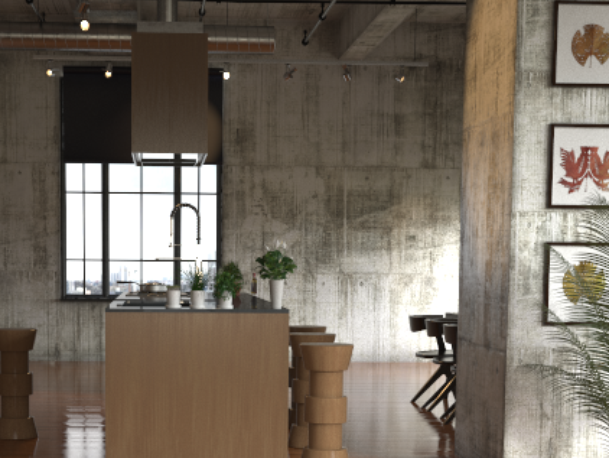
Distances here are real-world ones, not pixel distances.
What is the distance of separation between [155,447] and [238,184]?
1171 cm

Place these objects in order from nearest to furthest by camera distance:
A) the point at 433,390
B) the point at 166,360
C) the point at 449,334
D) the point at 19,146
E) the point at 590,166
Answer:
the point at 166,360
the point at 590,166
the point at 449,334
the point at 433,390
the point at 19,146

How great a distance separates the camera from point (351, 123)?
2030cm

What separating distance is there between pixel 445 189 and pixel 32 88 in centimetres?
657

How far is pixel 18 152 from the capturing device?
19717 millimetres

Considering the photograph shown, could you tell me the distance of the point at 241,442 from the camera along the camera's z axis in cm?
863

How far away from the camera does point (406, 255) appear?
801 inches

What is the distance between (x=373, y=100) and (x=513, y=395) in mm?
11712

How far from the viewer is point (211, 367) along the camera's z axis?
8.62m

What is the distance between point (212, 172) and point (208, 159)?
0.26m

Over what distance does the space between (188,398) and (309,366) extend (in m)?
1.21

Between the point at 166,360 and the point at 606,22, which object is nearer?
the point at 166,360

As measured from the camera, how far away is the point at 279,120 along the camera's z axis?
20.2 meters

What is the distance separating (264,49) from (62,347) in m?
6.07

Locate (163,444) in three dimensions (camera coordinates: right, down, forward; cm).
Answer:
(-96, 145, 857)

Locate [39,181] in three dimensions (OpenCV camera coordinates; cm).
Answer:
(-407, -73, 1974)

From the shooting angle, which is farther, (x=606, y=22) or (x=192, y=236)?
(x=192, y=236)

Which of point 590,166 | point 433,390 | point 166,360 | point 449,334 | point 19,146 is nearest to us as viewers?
point 166,360

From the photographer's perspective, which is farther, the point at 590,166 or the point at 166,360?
the point at 590,166

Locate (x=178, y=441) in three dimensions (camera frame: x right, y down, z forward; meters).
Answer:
(-0.86, 1.44, 8.58)

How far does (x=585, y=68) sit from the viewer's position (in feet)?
30.0

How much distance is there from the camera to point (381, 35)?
59.4ft

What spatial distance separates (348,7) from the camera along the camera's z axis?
1926cm
